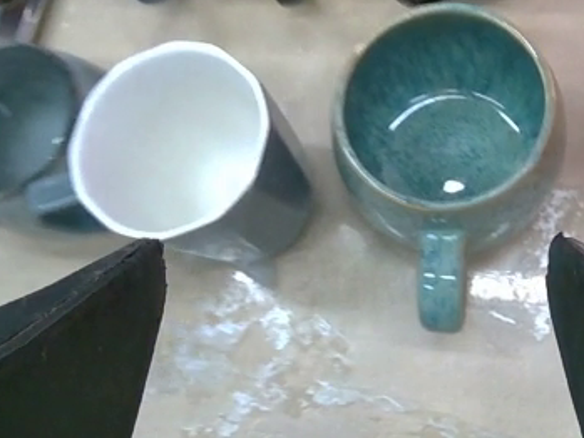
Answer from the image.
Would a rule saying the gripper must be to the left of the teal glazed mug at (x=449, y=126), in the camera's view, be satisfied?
yes
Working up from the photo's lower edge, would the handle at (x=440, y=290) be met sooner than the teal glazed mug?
yes
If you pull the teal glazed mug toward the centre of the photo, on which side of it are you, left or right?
left
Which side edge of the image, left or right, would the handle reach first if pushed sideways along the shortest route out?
right
